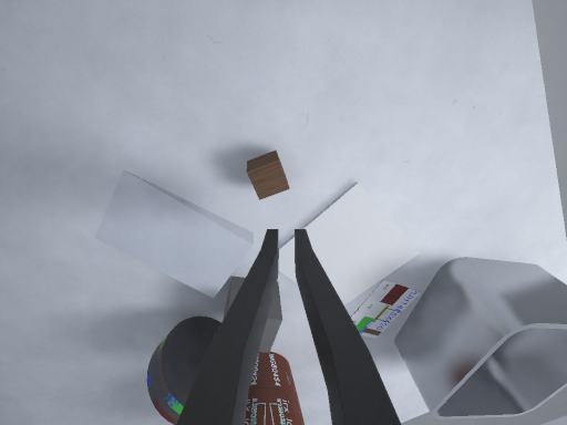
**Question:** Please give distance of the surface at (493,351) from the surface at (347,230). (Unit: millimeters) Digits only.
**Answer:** 153

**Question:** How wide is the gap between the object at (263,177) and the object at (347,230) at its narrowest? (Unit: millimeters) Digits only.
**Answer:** 44

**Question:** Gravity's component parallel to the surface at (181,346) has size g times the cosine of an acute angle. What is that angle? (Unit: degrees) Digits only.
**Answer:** 0

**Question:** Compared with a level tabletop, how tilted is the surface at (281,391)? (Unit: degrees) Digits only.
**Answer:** 82

